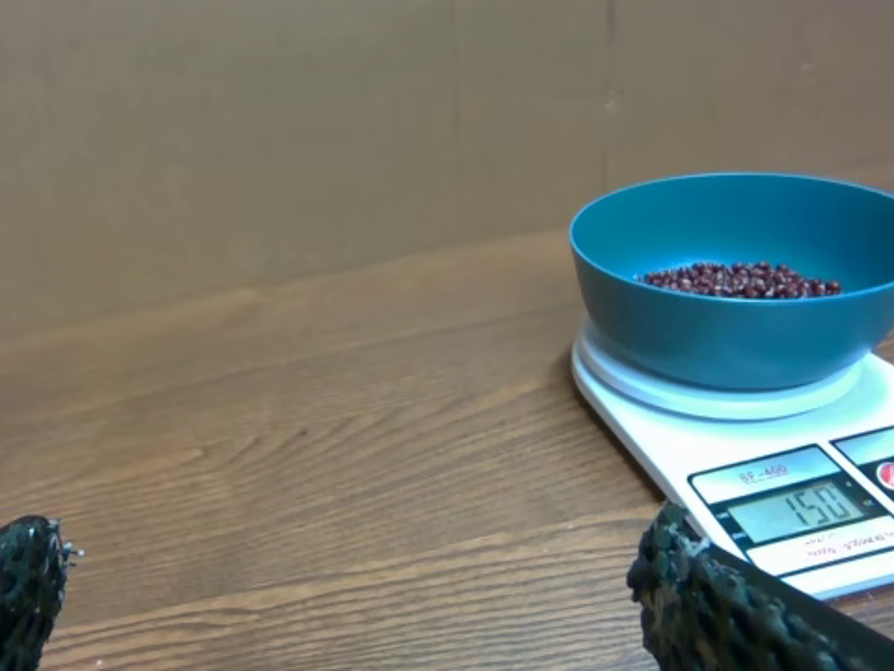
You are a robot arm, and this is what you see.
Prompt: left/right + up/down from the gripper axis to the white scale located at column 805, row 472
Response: 20.7 centimetres to the right, 10.5 centimetres down.

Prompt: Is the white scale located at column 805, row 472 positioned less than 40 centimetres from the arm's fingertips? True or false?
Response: True.

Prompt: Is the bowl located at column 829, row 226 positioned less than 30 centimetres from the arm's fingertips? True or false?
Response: False.

